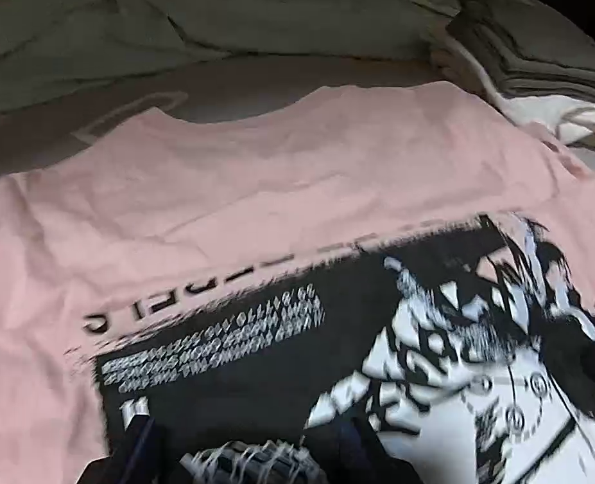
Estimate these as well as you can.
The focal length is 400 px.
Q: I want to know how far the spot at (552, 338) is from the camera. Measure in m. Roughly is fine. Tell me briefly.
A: 0.14 meters from the camera.
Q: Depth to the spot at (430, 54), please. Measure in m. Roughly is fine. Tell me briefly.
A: Estimated at 0.47 meters.
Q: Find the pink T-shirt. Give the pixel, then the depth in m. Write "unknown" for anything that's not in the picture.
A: (248, 195), 0.21 meters
